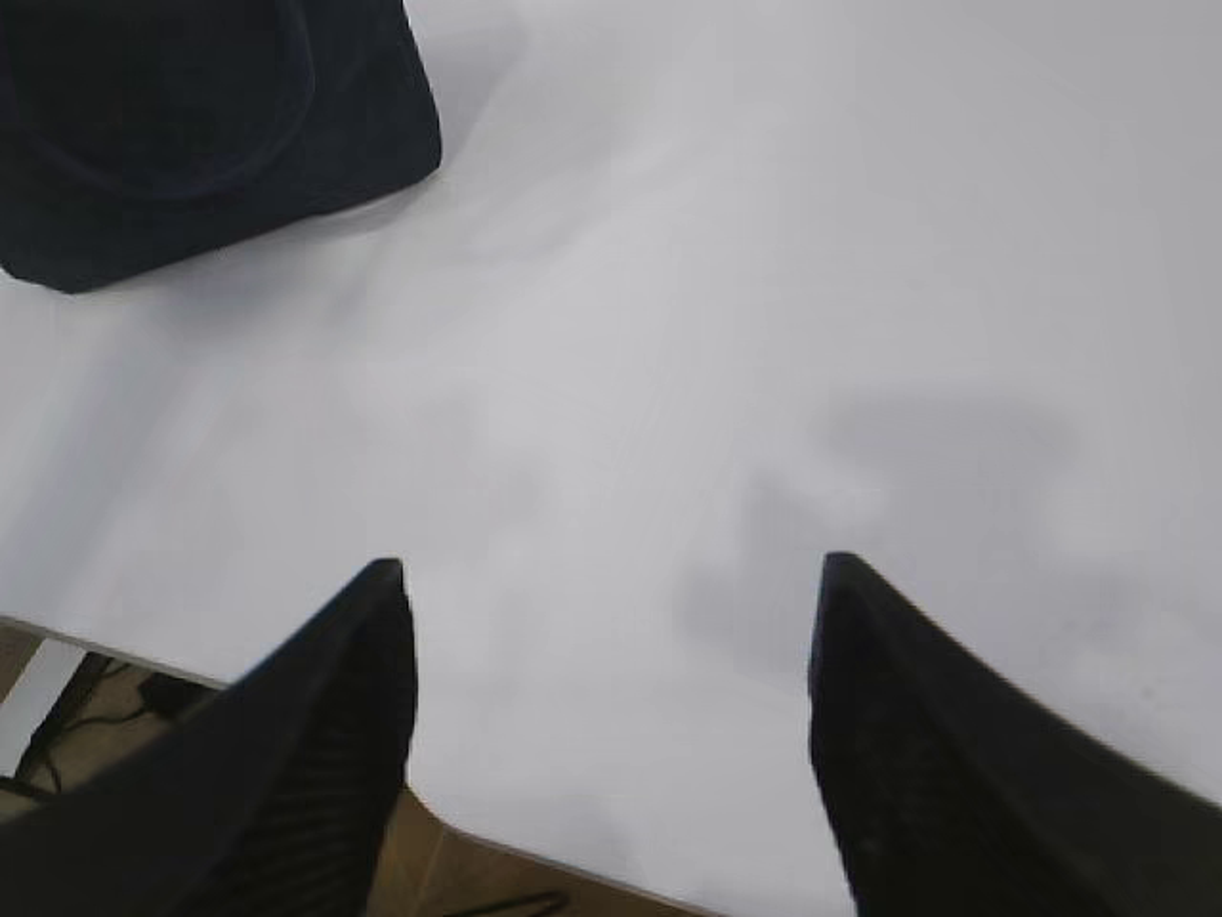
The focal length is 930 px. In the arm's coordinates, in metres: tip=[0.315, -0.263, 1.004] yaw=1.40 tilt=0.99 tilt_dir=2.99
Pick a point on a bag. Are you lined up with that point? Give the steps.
Bag: at (107, 182)
Spot straight below the gripper: (622, 874)
Gap right in the picture ≈ -0.228 m
Gap up in the picture ≈ 0.284 m
Picture right, in the arm's axes = (cos(yaw), sin(yaw)) = (cos(1.40), sin(1.40)) = (0.170, 0.985)
Picture up, in the arm's axes = (-sin(yaw), cos(yaw)) = (-0.985, 0.170)
Move = gap right × picture right + gap up × picture up = -0.228 × (0.170, 0.985) + 0.284 × (-0.985, 0.170) = (-0.319, -0.176) m
New position = tip + move = (0.315, -0.263) + (-0.319, -0.176) = (-0.004, -0.439) m
Distance to move = √((-0.319)² + (-0.176)²) = 0.364 m
Lined up (within 0.02 m)? 0.364 ≥ 0.02, so no
